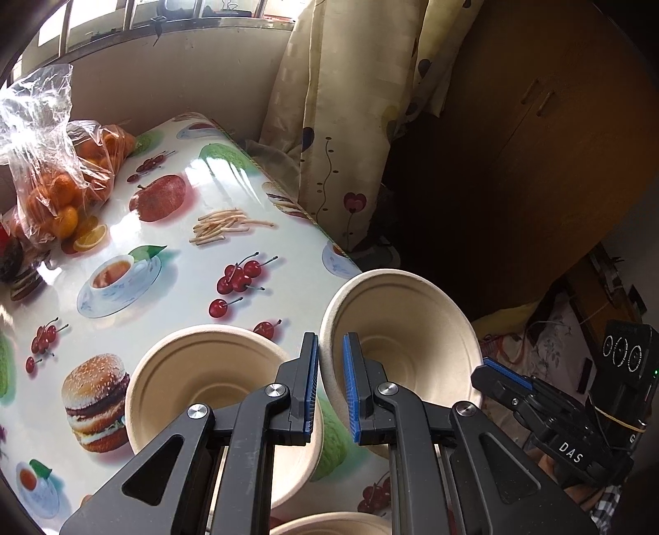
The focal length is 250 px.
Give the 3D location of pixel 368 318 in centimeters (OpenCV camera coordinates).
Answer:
(2.8, 3.0, 17.6)

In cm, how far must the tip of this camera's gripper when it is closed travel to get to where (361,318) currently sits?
4.7

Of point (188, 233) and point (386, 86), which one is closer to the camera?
point (188, 233)

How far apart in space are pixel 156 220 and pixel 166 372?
7.40 inches

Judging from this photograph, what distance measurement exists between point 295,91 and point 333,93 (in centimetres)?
19.0

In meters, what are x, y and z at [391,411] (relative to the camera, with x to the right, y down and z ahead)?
(0.021, 0.045, 0.073)

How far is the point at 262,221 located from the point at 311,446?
22.7 centimetres

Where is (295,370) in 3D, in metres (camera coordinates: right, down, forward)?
(-0.013, 0.037, 0.093)

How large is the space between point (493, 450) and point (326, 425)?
16.3 cm

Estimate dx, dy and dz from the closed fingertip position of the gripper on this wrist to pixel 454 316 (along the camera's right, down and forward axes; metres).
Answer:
(0.096, -0.004, 0.042)

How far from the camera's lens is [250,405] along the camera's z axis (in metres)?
0.071

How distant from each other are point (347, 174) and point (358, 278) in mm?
315

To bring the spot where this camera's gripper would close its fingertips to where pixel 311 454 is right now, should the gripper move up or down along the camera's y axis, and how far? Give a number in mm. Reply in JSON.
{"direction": "down", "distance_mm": 75}

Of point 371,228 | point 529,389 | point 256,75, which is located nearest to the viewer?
point 529,389

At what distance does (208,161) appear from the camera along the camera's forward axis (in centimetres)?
30.3

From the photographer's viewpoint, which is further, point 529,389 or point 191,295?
point 191,295

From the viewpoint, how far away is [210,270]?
232mm

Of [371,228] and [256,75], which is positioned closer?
[256,75]

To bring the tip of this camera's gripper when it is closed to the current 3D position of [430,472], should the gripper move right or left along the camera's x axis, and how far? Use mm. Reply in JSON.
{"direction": "right", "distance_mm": 25}

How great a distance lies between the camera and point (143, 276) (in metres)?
0.206

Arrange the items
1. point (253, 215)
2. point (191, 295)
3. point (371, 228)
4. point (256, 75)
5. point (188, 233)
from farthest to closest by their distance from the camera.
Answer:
1. point (371, 228)
2. point (256, 75)
3. point (253, 215)
4. point (188, 233)
5. point (191, 295)

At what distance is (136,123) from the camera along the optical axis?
12.69 inches

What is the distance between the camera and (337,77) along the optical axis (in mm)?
298

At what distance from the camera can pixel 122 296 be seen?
188 millimetres

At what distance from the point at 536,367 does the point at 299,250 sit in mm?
1011

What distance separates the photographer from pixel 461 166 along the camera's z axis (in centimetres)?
65.4

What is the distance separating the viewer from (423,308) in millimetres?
181
